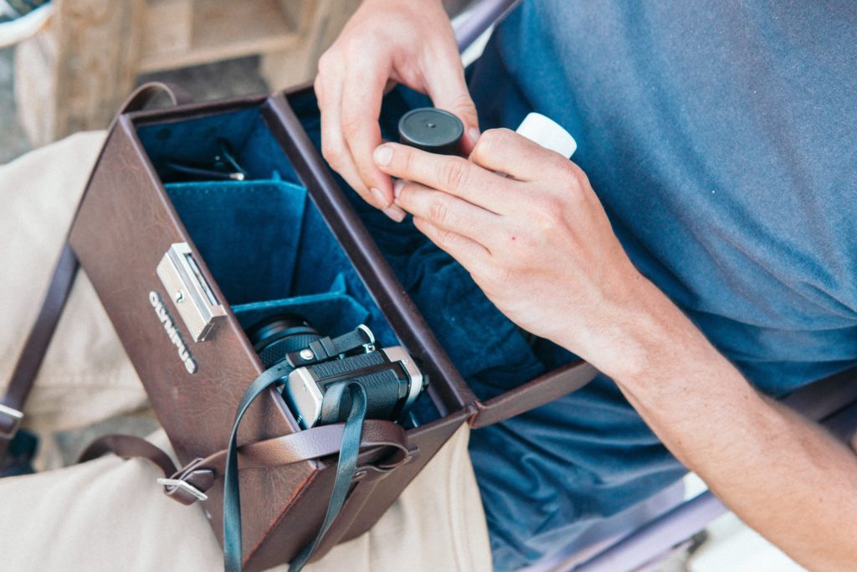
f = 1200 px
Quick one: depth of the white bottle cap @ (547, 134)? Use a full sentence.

From where the picture was taken, the white bottle cap @ (547, 134) is about 68.6 cm away.

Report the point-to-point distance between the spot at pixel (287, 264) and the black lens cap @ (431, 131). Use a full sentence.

The distance of the spot at pixel (287, 264) from the black lens cap @ (431, 131) is about 18.8 cm.

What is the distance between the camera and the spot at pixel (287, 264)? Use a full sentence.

The z-distance from the camera to the spot at pixel (287, 264) is 81.9 cm.

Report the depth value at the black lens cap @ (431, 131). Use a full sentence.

From the lens, the black lens cap @ (431, 131) is about 67.6 cm away.

